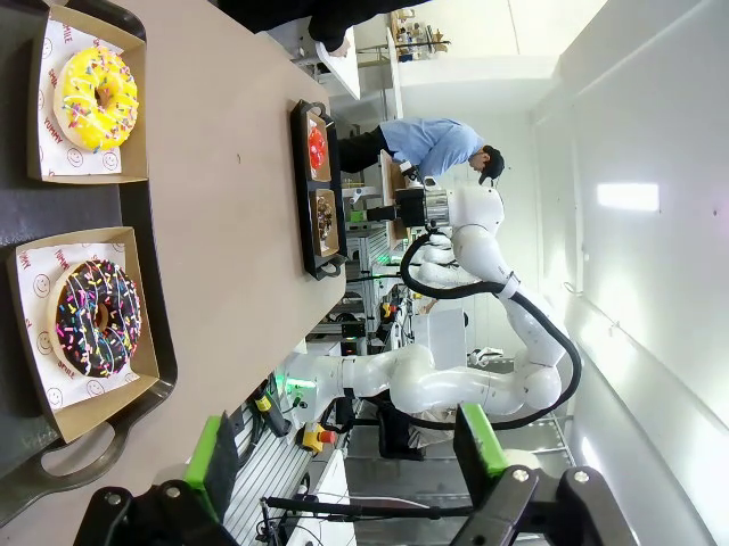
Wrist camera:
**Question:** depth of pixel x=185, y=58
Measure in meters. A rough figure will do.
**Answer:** 0.5 m

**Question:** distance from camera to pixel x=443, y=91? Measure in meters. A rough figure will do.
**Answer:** 4.3 m

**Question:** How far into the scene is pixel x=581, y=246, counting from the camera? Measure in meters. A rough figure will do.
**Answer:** 3.8 m

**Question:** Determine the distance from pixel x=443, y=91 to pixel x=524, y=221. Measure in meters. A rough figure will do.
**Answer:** 1.8 m

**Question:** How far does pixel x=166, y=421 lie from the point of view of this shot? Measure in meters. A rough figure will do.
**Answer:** 0.4 m

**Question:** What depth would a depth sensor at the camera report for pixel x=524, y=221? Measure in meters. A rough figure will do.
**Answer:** 4.8 m

